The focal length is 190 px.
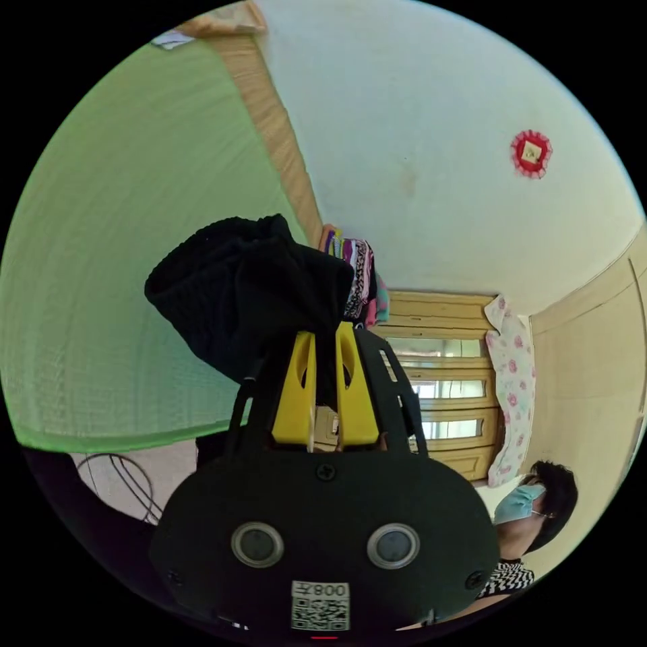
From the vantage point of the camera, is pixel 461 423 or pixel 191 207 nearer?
pixel 191 207

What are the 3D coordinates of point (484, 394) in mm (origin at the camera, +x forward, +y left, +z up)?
(1449, -1590, -649)

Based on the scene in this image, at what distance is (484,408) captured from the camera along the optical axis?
1.421 metres

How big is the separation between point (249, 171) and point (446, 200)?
101.8 centimetres

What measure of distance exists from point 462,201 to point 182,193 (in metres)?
1.251

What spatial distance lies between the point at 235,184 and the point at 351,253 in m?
0.814

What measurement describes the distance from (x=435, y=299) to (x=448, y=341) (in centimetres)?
45.2

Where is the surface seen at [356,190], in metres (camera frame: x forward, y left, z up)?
(0.860, -0.161, 0.758)

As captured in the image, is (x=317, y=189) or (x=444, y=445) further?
(x=444, y=445)

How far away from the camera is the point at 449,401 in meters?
1.548

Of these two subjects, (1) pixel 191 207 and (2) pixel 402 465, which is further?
(1) pixel 191 207

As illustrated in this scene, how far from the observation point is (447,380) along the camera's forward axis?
1597 mm

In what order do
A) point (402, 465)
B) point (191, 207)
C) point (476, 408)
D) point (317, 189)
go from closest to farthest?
point (402, 465), point (191, 207), point (317, 189), point (476, 408)

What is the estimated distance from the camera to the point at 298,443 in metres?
0.061

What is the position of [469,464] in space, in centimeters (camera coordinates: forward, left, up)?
(133.6, -148.9, -140.0)

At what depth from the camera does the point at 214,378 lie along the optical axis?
35.4 cm

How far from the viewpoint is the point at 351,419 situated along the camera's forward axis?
2.66 inches

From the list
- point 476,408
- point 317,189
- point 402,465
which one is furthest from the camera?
point 476,408

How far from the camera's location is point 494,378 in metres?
1.443

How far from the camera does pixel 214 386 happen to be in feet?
1.154

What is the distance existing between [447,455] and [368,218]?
2228 mm

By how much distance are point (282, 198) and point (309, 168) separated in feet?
1.220

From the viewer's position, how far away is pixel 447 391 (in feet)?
5.173
